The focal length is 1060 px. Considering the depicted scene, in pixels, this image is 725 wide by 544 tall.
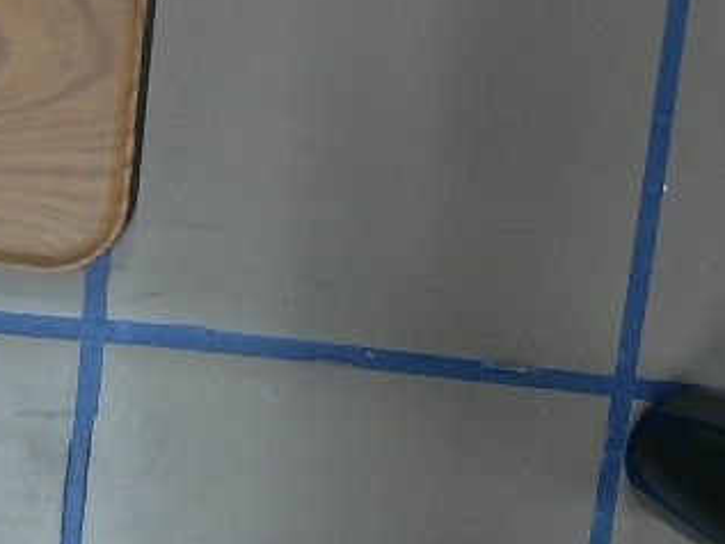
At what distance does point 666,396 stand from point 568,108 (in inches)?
5.46

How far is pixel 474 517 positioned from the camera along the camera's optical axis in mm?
483

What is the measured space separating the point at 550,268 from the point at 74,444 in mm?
228

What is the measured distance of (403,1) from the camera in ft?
1.565

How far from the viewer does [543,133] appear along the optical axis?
1.594 ft

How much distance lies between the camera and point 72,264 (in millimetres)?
446

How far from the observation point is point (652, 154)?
493mm

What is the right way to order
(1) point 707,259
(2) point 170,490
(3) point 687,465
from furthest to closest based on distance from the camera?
(1) point 707,259 > (2) point 170,490 > (3) point 687,465

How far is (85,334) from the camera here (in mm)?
460

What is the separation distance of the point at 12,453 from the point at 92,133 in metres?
0.145

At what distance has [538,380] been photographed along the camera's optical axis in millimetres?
487

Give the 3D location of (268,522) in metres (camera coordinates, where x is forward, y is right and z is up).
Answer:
(0.471, -0.042, -0.113)

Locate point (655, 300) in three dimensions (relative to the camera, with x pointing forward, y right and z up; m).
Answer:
(0.494, 0.134, -0.014)

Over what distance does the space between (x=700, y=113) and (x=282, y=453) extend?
24.4 centimetres

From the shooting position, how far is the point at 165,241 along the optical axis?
1.522ft

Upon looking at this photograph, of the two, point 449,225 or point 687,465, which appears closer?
point 687,465

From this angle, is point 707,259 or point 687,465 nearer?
point 687,465

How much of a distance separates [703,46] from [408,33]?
13.4 cm

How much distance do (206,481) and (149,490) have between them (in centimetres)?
2.6

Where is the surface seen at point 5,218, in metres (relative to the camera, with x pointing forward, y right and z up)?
(0.452, -0.154, 0.023)

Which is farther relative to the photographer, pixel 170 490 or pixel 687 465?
pixel 170 490

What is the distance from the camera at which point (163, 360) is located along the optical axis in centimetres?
46.4

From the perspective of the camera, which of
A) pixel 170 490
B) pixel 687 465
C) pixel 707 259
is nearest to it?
pixel 687 465
